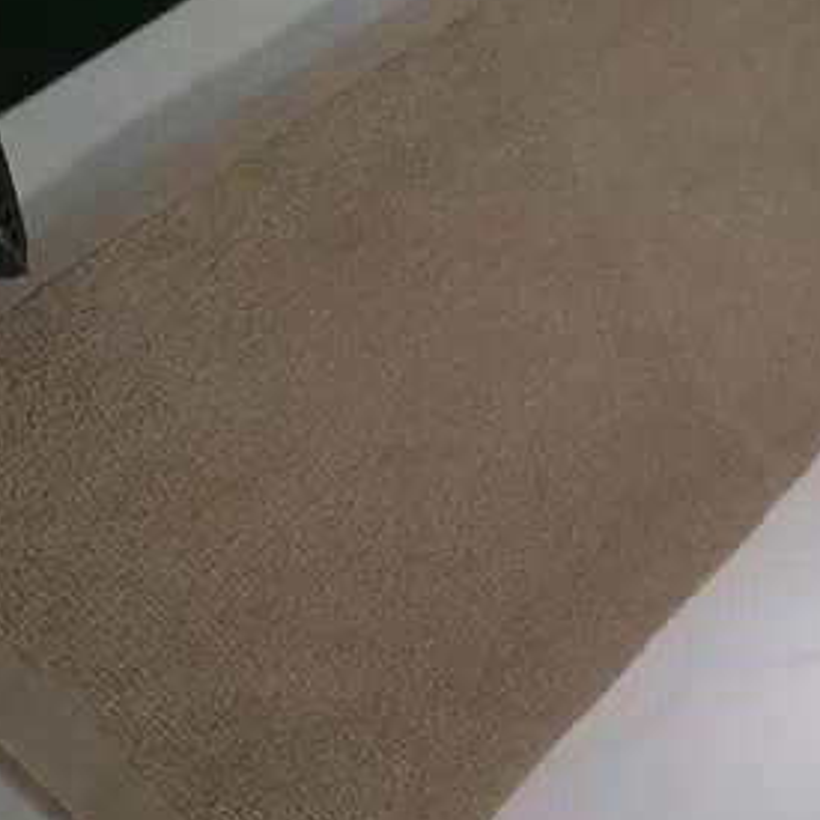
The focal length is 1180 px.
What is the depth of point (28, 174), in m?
0.25
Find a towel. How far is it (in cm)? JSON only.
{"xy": [481, 392], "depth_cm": 30.5}
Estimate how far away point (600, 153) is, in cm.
32.5
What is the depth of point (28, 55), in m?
0.26
